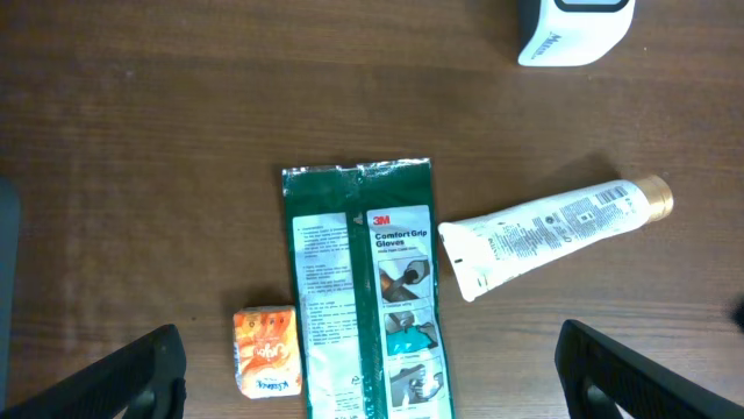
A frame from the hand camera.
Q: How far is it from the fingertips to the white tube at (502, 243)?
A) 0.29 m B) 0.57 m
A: A
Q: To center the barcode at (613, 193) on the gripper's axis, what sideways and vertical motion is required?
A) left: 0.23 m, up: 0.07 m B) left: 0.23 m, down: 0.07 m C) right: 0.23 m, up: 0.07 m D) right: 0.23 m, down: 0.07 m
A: D
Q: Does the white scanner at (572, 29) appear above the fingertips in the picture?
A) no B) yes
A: B
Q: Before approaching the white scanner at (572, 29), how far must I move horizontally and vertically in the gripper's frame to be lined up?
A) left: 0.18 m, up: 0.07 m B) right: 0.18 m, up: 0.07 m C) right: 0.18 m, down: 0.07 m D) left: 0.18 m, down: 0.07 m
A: B
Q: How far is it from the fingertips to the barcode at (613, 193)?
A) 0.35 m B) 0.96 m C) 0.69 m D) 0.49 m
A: A
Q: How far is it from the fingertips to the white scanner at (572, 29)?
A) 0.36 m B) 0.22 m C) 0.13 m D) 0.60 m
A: A
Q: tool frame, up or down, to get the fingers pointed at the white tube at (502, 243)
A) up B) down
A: B
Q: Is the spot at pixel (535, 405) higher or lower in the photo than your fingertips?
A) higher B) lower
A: B
